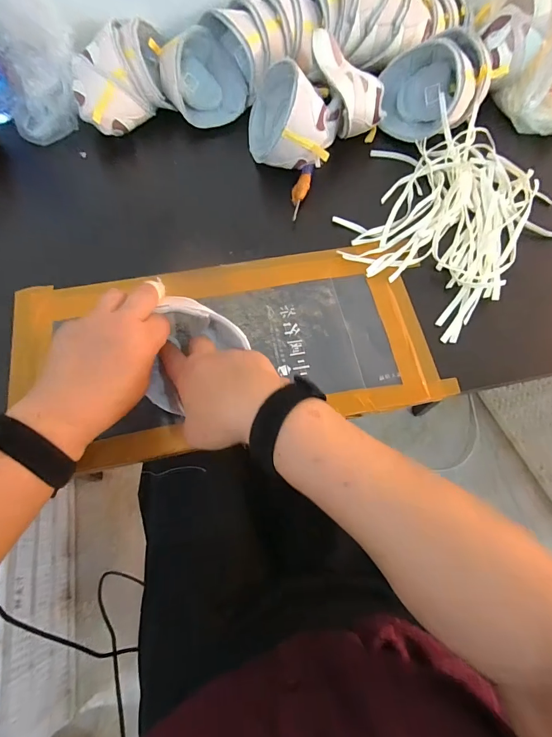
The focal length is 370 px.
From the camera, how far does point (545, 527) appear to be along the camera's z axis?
3.398 feet

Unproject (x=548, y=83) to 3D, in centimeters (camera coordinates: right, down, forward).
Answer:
(38.4, -40.1, 51.7)

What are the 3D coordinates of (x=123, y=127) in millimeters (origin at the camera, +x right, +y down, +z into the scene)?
(-212, -335, 510)

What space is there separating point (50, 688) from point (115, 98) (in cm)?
112.3

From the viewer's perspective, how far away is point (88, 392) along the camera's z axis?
272 mm

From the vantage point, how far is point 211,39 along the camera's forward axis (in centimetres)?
53.3

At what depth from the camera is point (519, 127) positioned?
1.747 feet

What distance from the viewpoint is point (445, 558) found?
20.1 centimetres

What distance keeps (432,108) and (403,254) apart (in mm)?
249

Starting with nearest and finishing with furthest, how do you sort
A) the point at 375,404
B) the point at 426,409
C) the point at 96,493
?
the point at 375,404
the point at 96,493
the point at 426,409

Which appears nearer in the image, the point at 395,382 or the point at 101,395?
the point at 101,395

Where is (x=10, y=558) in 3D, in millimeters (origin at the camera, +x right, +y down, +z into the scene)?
(-525, 376, 725)

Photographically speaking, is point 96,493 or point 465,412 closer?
point 96,493

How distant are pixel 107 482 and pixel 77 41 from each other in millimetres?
958

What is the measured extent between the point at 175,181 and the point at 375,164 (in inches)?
12.39

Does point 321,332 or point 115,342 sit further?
point 321,332

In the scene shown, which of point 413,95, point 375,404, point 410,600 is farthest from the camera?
point 413,95

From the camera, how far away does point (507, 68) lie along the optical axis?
1.667ft

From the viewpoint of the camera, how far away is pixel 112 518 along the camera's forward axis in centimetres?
102.4

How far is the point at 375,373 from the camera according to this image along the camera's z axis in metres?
0.382

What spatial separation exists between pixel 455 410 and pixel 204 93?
3.439 feet

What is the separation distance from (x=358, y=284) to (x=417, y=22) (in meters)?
0.395

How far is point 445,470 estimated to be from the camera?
1.093 m
